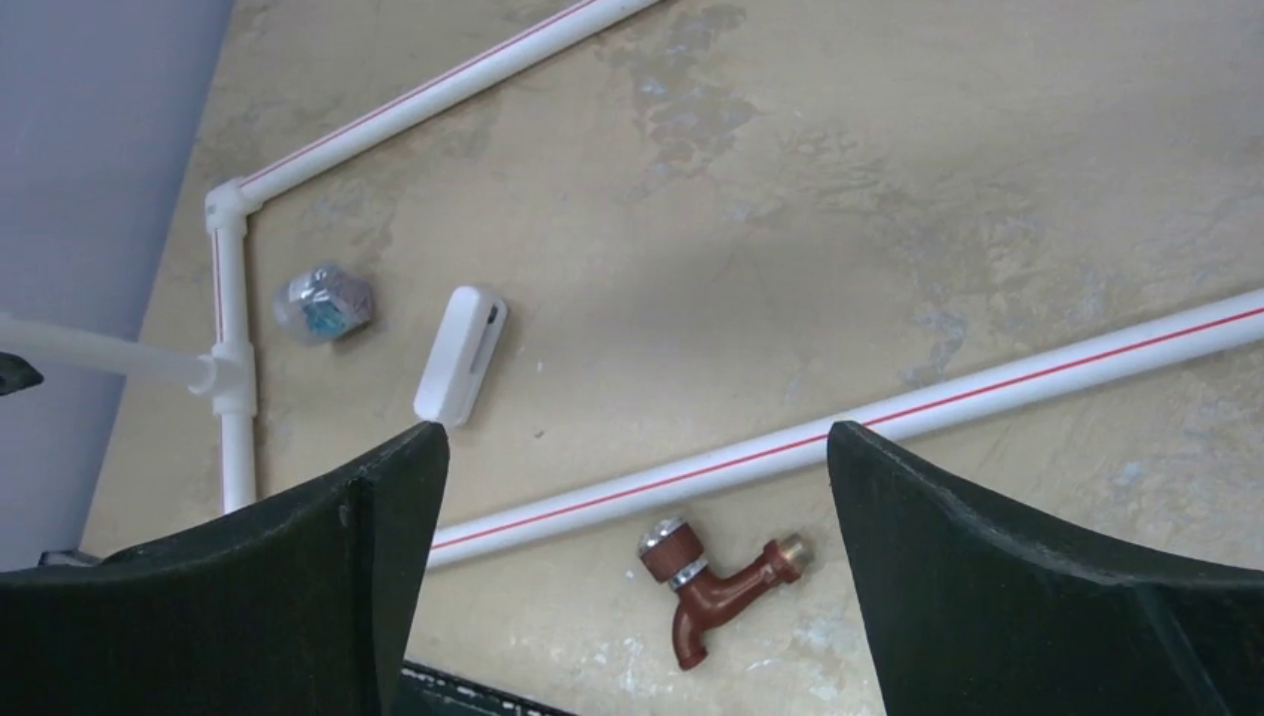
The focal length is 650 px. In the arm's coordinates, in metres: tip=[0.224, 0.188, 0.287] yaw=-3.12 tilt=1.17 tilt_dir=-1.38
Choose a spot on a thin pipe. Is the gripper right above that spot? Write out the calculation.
Thin pipe: pixel (1200, 331)
Going straight down, the gripper lands at: (804, 493)
Error right in the image ≈ 0.213 m
Error up in the image ≈ 0.079 m
Image right, in the arm's axes = (cos(yaw), sin(yaw)) = (cos(-3.12), sin(-3.12)) = (-1.000, -0.022)
Image up, in the arm's axes = (-sin(yaw), cos(yaw)) = (0.022, -1.000)
Move = error right × image right + error up × image up = 0.213 × (-1.000, -0.022) + 0.079 × (0.022, -1.000) = (-0.211, -0.084) m
Target = tip + move = (0.224, 0.188) + (-0.211, -0.084) = (0.013, 0.104) m
Distance to move = √((-0.211)² + (-0.084)²) = 0.227 m
Lined up (within 0.02 m)? 0.227 ≥ 0.02, so no
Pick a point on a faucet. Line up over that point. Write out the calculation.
Faucet: pixel (713, 595)
Going straight down, the gripper lands at: (804, 493)
Error right in the image ≈ -0.054 m
Error up in the image ≈ -0.061 m
Image right, in the arm's axes = (cos(yaw), sin(yaw)) = (cos(-3.12), sin(-3.12)) = (-1.000, -0.022)
Image up, in the arm's axes = (-sin(yaw), cos(yaw)) = (0.022, -1.000)
Move = error right × image right + error up × image up = -0.054 × (-1.000, -0.022) + (-0.061) × (0.022, -1.000) = (0.053, 0.062) m
Target = tip + move = (0.224, 0.188) + (0.053, 0.062) = (0.277, 0.250) m
Distance to move = √(0.053² + 0.062²) = 0.082 m
Lined up before the move (within 0.02 m)? 0.082 ≥ 0.02, so no
